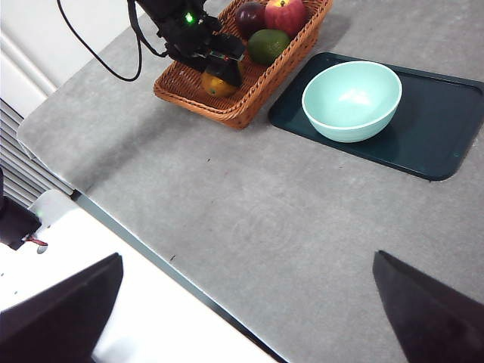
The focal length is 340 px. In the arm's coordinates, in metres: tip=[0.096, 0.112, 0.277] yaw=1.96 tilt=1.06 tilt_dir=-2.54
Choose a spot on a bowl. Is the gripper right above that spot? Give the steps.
Bowl: pixel (351, 98)
Spot straight below the gripper: below the image
Error right in the image ≈ 0.067 m
Error up in the image ≈ 0.338 m
Image right, in the arm's axes = (cos(yaw), sin(yaw)) = (cos(1.96), sin(1.96)) = (-0.379, 0.925)
Image up, in the arm's axes = (-sin(yaw), cos(yaw)) = (-0.925, -0.379)
Move = error right × image right + error up × image up = 0.067 × (-0.379, 0.925) + 0.338 × (-0.925, -0.379) = (-0.338, -0.066) m
Target = tip + move = (0.096, 0.112) + (-0.338, -0.066) = (-0.242, 0.046) m
Length of the move = √((-0.338)² + (-0.066)²) = 0.344 m
Lined up (within 0.02 m)? 0.344 ≥ 0.02, so no
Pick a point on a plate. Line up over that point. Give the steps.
Plate: pixel (446, 128)
Spot straight below the gripper: below the image
Error right in the image ≈ 0.168 m
Error up in the image ≈ 0.262 m
Image right, in the arm's axes = (cos(yaw), sin(yaw)) = (cos(1.96), sin(1.96)) = (-0.379, 0.925)
Image up, in the arm's axes = (-sin(yaw), cos(yaw)) = (-0.925, -0.379)
Move = error right × image right + error up × image up = 0.168 × (-0.379, 0.925) + 0.262 × (-0.925, -0.379) = (-0.306, 0.056) m
Target = tip + move = (0.096, 0.112) + (-0.306, 0.056) = (-0.210, 0.168) m
Length of the move = √((-0.306)² + 0.056²) = 0.311 m
Already lined up (within 0.02 m)? 0.311 ≥ 0.02, so no
